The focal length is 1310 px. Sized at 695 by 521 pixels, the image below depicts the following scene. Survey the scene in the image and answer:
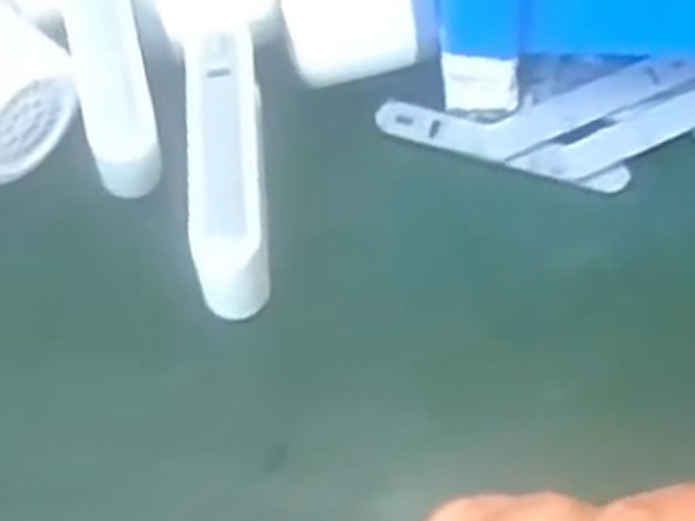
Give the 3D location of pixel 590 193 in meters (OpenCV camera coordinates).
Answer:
(0.088, -0.024, 0.469)

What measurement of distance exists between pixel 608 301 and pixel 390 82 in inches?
4.81

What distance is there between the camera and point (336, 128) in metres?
0.489

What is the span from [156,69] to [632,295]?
193 mm

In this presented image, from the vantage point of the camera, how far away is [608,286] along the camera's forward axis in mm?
447

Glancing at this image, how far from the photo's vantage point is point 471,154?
48.1cm

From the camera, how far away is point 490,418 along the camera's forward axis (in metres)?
0.430

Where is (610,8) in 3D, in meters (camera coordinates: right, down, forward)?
(0.099, -0.095, 0.488)

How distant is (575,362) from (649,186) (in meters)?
0.078

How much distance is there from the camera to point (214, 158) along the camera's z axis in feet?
1.462

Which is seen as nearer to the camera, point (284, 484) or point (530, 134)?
point (284, 484)

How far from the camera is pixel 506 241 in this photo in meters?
0.462

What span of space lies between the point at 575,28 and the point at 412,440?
17.0 cm

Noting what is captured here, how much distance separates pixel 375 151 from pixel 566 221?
75mm

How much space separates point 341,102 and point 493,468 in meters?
0.154

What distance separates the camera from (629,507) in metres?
0.307

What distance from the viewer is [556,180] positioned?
1.552 ft

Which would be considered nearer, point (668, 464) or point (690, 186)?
point (668, 464)

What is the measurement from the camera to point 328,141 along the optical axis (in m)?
0.485

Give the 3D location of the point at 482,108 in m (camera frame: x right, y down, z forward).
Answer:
(0.051, -0.057, 0.489)
